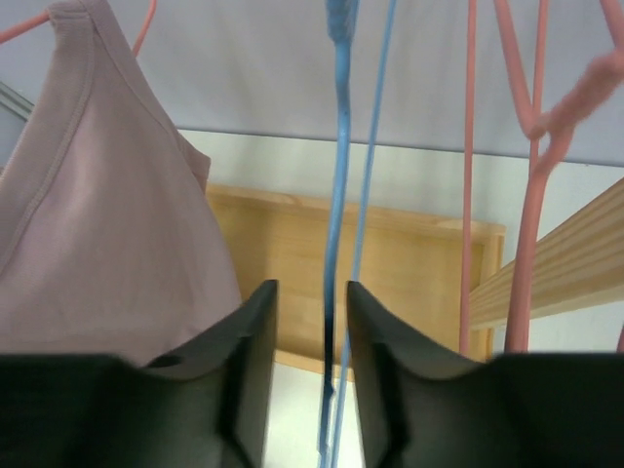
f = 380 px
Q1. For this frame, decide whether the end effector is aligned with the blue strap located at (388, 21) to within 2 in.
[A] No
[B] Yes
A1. [A]

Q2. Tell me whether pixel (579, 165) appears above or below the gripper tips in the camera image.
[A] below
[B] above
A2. [B]

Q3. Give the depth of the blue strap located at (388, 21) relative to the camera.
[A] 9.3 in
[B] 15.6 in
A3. [B]

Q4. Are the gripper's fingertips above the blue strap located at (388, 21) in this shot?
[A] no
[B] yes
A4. [A]

